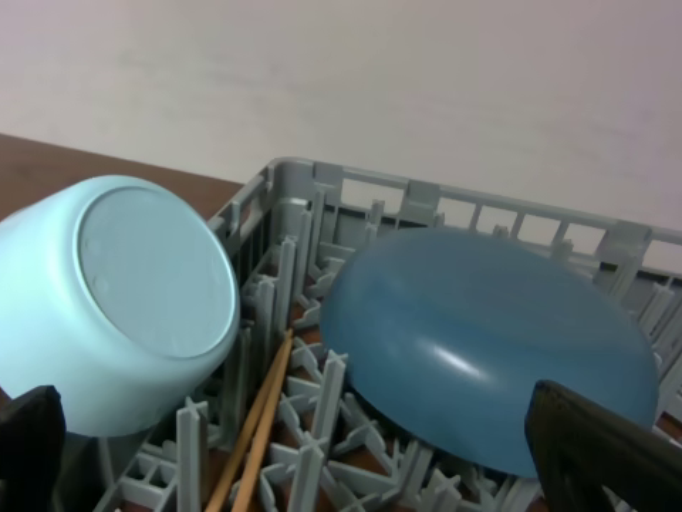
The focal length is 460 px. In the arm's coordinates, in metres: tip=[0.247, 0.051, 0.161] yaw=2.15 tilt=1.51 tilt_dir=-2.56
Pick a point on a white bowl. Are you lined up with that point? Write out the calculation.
White bowl: at (103, 305)
Going straight down, the gripper lands: below the image
Error right in the image ~ -0.068 m
Error up in the image ~ 0.072 m
Image right, in the arm's axes = (cos(yaw), sin(yaw)) = (cos(2.15), sin(2.15)) = (-0.547, 0.837)
Image up, in the arm's axes = (-sin(yaw), cos(yaw)) = (-0.837, -0.547)
Move = error right * image right + error up * image up = -0.068 * (-0.547, 0.837) + 0.072 * (-0.837, -0.547) = (-0.023, -0.096) m
New position = tip + move = (0.247, 0.051) + (-0.023, -0.096) = (0.224, -0.045) m
Length of the move = sqrt((-0.023)**2 + (-0.096)**2) = 0.099 m
Lined up (within 0.02 m)? 0.099 >= 0.02, so no
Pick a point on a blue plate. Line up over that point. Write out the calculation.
Blue plate: at (462, 319)
Going straight down, the gripper lands: below the image
Error right in the image ~ 0.091 m
Error up in the image ~ 0.128 m
Image right, in the arm's axes = (cos(yaw), sin(yaw)) = (cos(2.15), sin(2.15)) = (-0.547, 0.837)
Image up, in the arm's axes = (-sin(yaw), cos(yaw)) = (-0.837, -0.547)
Move = error right * image right + error up * image up = 0.091 * (-0.547, 0.837) + 0.128 * (-0.837, -0.547) = (-0.157, 0.006) m
New position = tip + move = (0.247, 0.051) + (-0.157, 0.006) = (0.090, 0.057) m
Length of the move = sqrt((-0.157)**2 + 0.006**2) = 0.157 m
Already lined up (within 0.02 m)? 0.157 >= 0.02, so no
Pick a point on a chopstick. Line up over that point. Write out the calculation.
Chopstick: at (279, 364)
Going straight down, the gripper lands: below the image
Error right in the image ~ 0.001 m
Error up in the image ~ 0.180 m
Image right, in the arm's axes = (cos(yaw), sin(yaw)) = (cos(2.15), sin(2.15)) = (-0.547, 0.837)
Image up, in the arm's axes = (-sin(yaw), cos(yaw)) = (-0.837, -0.547)
Move = error right * image right + error up * image up = 0.001 * (-0.547, 0.837) + 0.180 * (-0.837, -0.547) = (-0.151, -0.098) m
New position = tip + move = (0.247, 0.051) + (-0.151, -0.098) = (0.096, -0.047) m
Length of the move = sqrt((-0.151)**2 + (-0.098)**2) = 0.180 m
Already lined up (within 0.02 m)? 0.180 >= 0.02, so no
